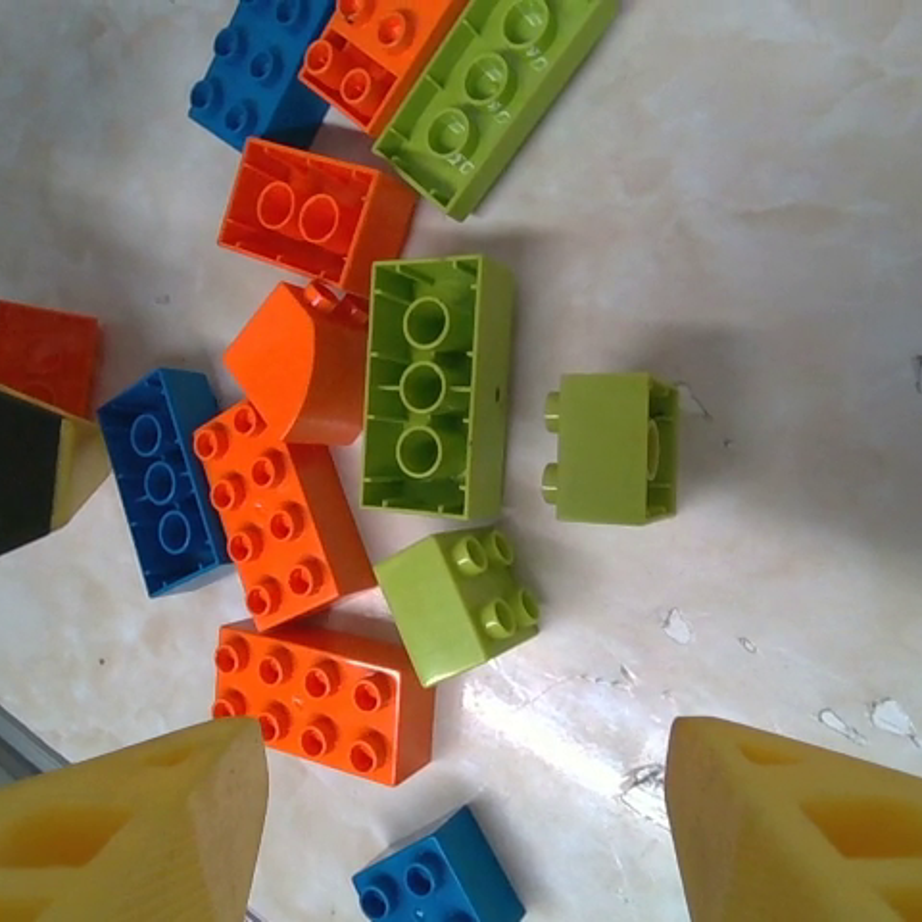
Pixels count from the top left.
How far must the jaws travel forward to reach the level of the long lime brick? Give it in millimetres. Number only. 117
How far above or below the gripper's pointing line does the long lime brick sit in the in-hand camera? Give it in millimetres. up: 7
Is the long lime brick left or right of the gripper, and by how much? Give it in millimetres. left: 6
